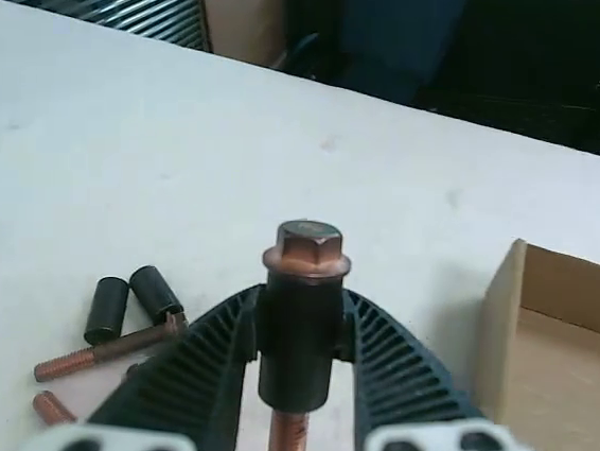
black sleeve (x, y) ... (299, 353)
depth reading for point (74, 315) ... 0.273 meters.
distant one of point (471, 23), the copper bolt @ (307, 246) ... Point (471, 23).
